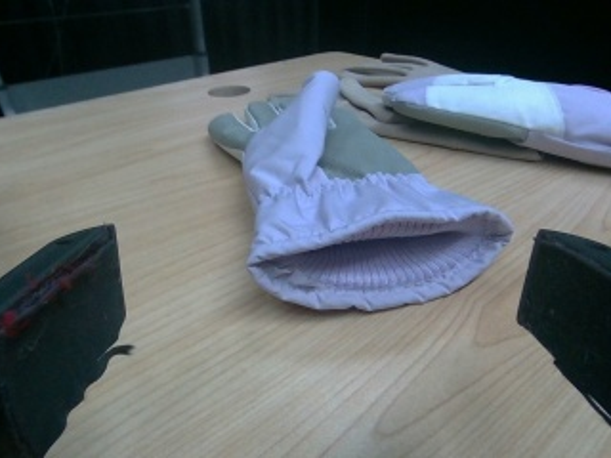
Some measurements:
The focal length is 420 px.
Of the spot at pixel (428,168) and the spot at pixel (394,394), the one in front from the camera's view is the spot at pixel (394,394).
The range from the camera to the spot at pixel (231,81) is 523 mm.
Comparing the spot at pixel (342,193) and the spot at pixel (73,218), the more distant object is the spot at pixel (73,218).
